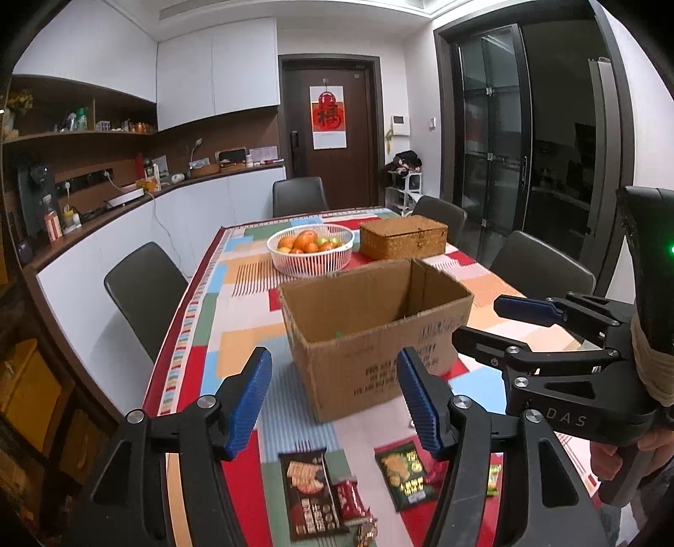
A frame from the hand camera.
From where this photo was taken, how far away is the open cardboard box?
Answer:
About 0.268 m.
Between the spot at <384, 360> and the patchwork tablecloth @ <236, 303>, which is further from where the shot was taken?
Answer:
The patchwork tablecloth @ <236, 303>.
The spot at <133, 354> to the spot at <485, 143>, how far?
Answer:
About 2.496 m.
Compared with the spot at <426, 290>, is the spot at <491, 125> farther from the camera? Answer yes or no.
Answer:
Yes.
Find the distance between the small red packet @ <352, 499> and the camera.
Answer:
About 0.214 m.
is there a green packet here
Answer yes or no.
Answer:
Yes.
